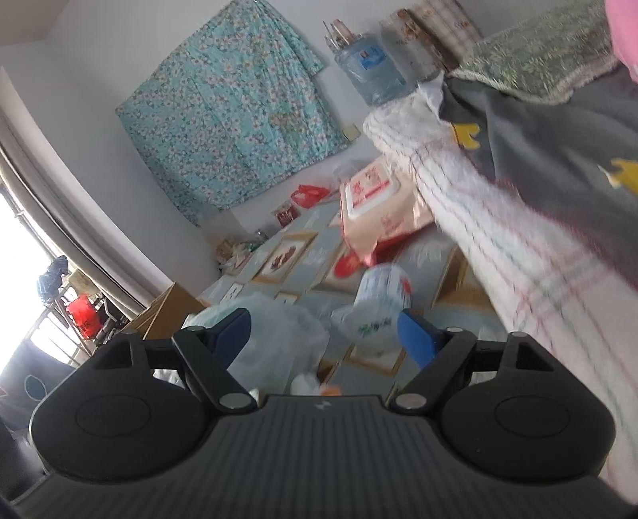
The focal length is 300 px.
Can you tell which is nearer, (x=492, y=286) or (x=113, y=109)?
(x=492, y=286)

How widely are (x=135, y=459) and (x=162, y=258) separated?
6.889 feet

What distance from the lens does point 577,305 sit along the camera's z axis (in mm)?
114

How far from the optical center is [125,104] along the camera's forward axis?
173.6 cm

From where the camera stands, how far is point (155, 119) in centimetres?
180.3

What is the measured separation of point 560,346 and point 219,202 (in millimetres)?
2244

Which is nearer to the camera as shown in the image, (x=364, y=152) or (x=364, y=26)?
(x=364, y=26)

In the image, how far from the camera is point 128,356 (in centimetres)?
7.1

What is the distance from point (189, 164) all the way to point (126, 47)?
1164 millimetres

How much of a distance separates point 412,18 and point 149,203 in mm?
2081

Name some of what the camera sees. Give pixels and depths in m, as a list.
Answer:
- pink wipes pack [375,208]: 0.361 m
- tissue pack [379,303]: 0.229 m

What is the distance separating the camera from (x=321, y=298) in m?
0.383

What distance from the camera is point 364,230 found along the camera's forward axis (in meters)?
0.361

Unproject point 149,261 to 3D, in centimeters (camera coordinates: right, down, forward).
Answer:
(-116.1, 8.7, 174.7)

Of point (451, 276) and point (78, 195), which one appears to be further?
point (78, 195)

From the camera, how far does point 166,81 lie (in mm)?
1653

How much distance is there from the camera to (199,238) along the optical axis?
219.7cm

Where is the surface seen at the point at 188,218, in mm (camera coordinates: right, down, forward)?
(-1074, -233, 2179)
